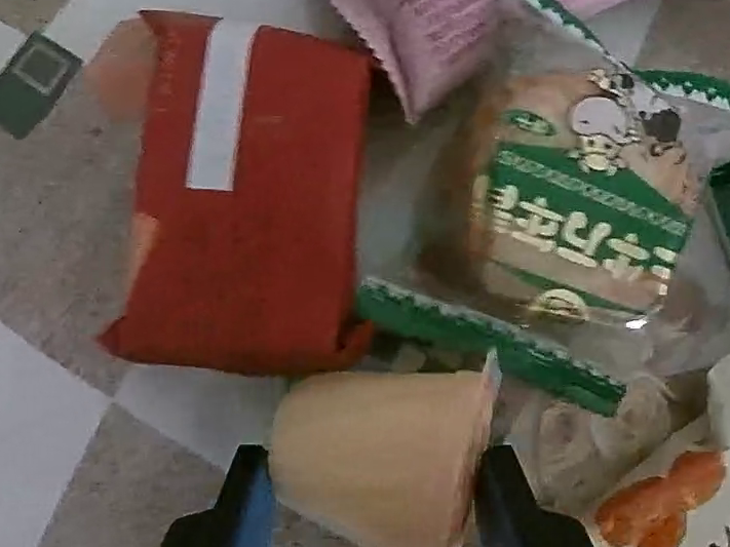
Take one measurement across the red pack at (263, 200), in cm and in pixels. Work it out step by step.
Real size ≈ 4.0 cm
Edges: (137, 184), (356, 212)
Apparent size = √((356 − 137)² + (212 − 184)²) = 221 px
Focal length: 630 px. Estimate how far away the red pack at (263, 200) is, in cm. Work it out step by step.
Distance from the camera = focal length × real size ÷ apparent size = 630 × 4.0 ÷ 221 = 11.4 cm
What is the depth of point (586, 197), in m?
0.113
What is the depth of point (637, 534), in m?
0.118
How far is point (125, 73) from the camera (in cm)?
13.3
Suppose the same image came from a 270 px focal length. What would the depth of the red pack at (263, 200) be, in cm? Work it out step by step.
Distance from the camera = focal length × real size ÷ apparent size = 270 × 4.0 ÷ 221 = 4.9 cm
